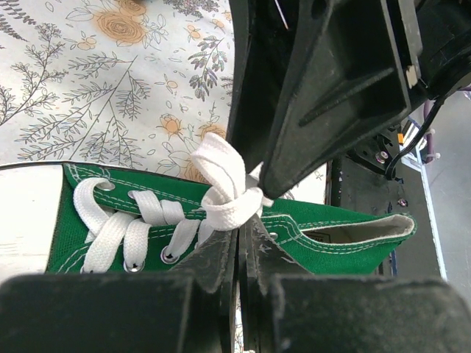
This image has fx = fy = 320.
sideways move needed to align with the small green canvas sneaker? Left: 9.3 centimeters
